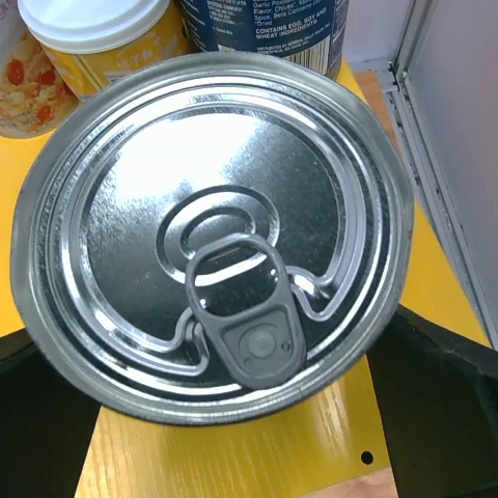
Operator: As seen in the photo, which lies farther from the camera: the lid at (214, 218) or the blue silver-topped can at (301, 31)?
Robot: the blue silver-topped can
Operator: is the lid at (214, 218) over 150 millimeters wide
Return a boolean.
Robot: false
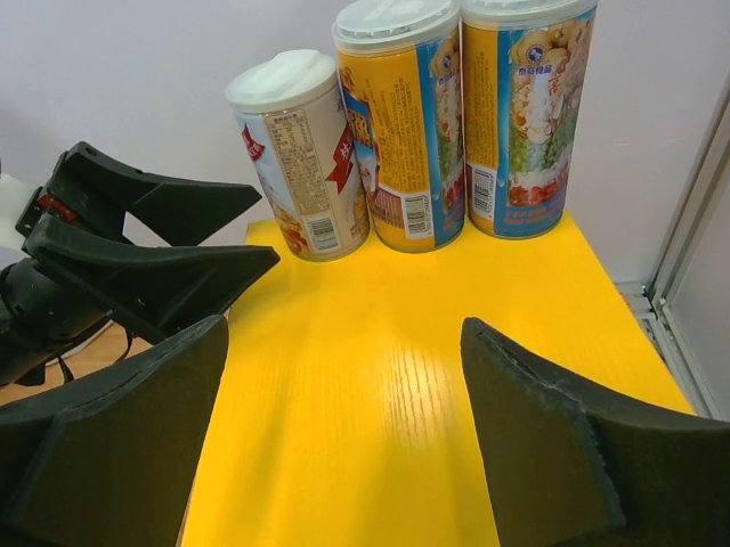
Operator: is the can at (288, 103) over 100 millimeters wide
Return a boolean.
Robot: false
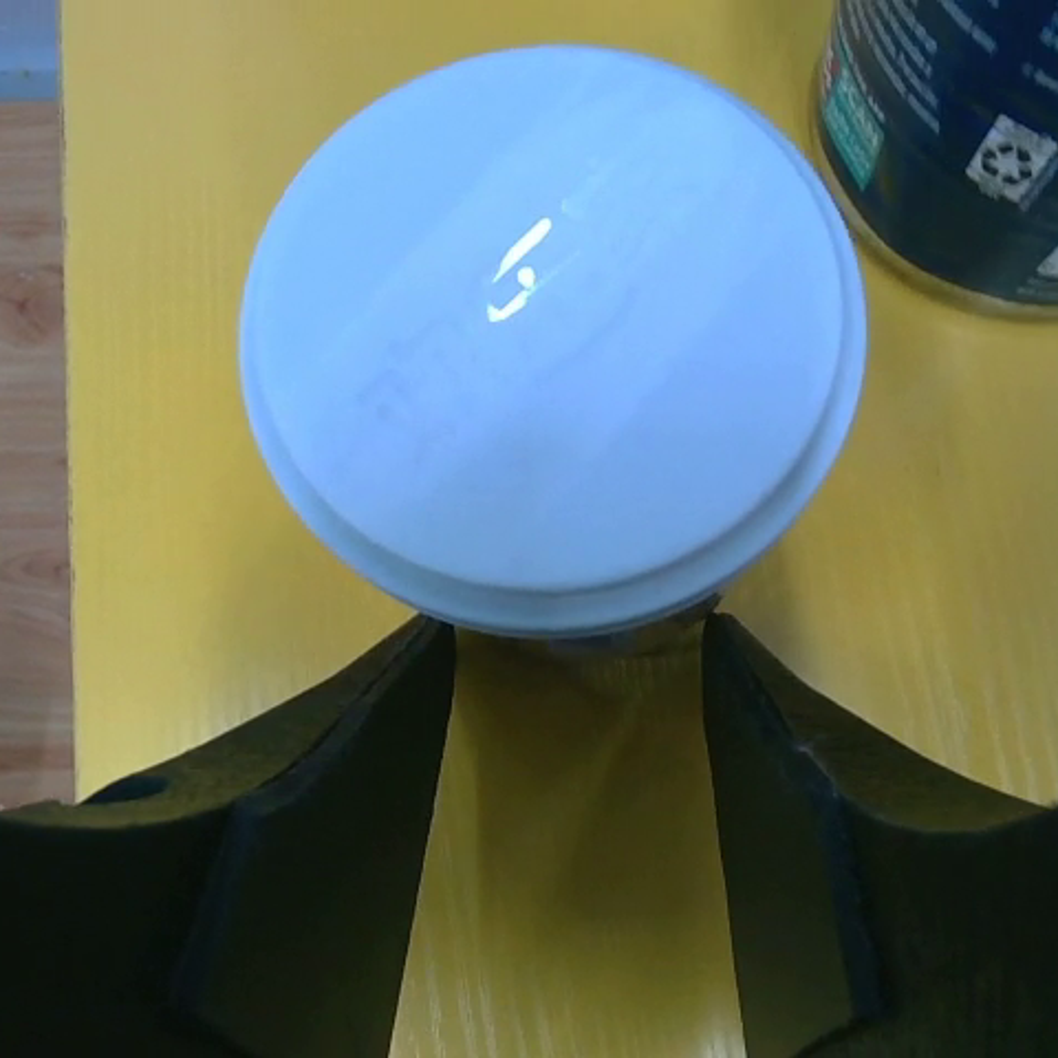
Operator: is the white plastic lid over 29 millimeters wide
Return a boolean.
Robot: true
